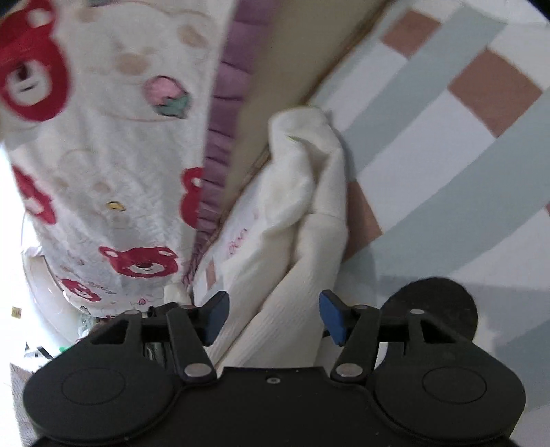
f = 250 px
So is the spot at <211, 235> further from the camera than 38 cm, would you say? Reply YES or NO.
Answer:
YES
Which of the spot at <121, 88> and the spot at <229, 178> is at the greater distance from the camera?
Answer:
spot at <229, 178>
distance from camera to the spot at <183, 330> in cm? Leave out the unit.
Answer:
7.7
